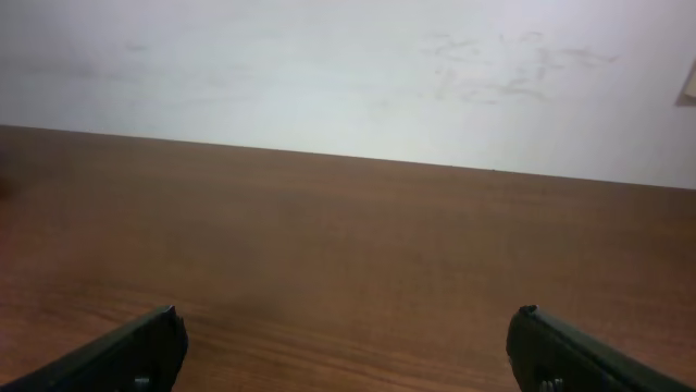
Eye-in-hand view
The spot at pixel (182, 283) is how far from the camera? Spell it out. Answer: thirty-six centimetres
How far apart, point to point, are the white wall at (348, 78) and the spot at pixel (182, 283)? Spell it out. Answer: forty centimetres
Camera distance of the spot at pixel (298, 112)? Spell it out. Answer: sixty-two centimetres
